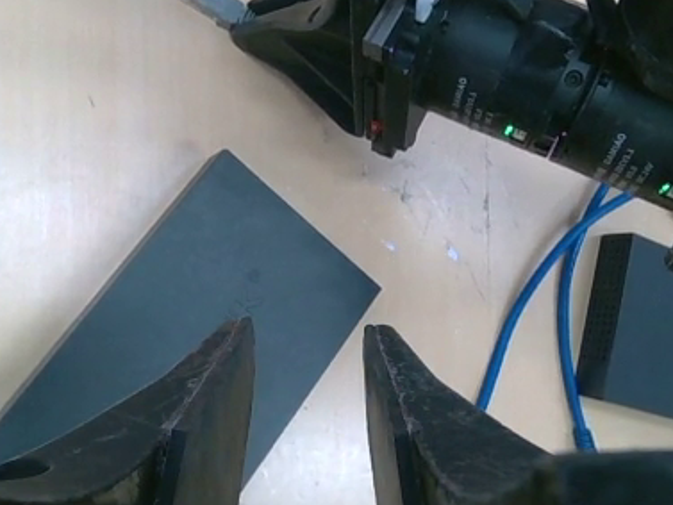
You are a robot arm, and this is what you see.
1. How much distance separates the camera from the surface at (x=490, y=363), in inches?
Roughly 15.3 in from the viewpoint.
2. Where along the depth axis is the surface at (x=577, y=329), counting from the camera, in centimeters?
Its depth is about 41.6 cm.
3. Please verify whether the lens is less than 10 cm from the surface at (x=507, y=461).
Yes
